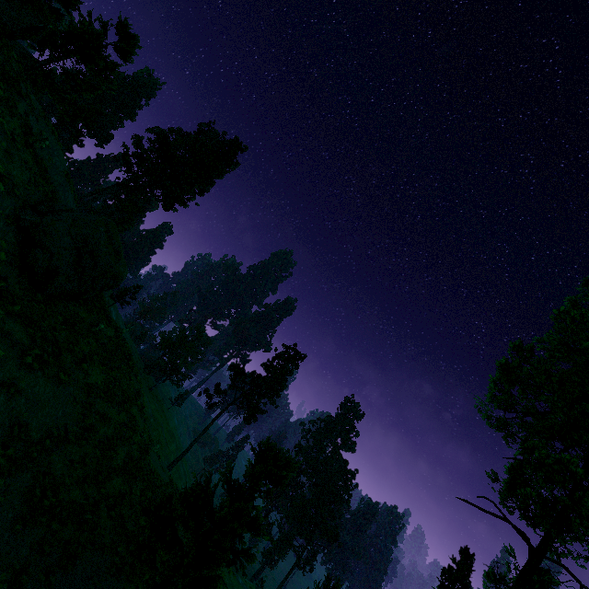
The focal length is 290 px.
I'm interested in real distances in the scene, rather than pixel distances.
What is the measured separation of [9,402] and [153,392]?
163 ft

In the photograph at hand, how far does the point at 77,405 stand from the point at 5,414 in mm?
3450

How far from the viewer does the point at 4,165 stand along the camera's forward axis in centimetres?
1069

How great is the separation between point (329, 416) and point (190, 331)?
4022cm

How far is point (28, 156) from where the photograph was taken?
12180 mm

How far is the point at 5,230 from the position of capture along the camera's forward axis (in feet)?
35.1

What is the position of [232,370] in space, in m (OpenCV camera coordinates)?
(-9.32, 11.39, 44.19)

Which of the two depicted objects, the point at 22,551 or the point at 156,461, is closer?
the point at 22,551

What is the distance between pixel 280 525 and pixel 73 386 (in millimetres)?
77833

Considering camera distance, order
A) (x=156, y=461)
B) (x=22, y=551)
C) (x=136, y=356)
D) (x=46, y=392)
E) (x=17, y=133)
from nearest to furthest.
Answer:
(x=22, y=551), (x=46, y=392), (x=17, y=133), (x=156, y=461), (x=136, y=356)

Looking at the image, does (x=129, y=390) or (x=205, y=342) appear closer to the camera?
(x=129, y=390)

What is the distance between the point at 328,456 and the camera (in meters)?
65.7

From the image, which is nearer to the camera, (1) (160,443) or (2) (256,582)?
(1) (160,443)

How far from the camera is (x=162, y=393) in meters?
74.3

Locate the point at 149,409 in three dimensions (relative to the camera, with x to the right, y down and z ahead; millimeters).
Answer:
(-20872, 16631, 42406)

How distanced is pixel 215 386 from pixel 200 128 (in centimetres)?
4917

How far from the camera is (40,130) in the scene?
1478cm

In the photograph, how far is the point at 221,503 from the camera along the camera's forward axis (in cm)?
1156

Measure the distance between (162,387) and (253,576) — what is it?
47192 millimetres

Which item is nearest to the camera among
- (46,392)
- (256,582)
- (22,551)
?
(22,551)

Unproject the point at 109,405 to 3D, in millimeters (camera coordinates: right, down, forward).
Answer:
(-8875, 5307, 14094)

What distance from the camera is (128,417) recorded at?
51.3ft

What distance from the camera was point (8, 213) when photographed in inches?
425
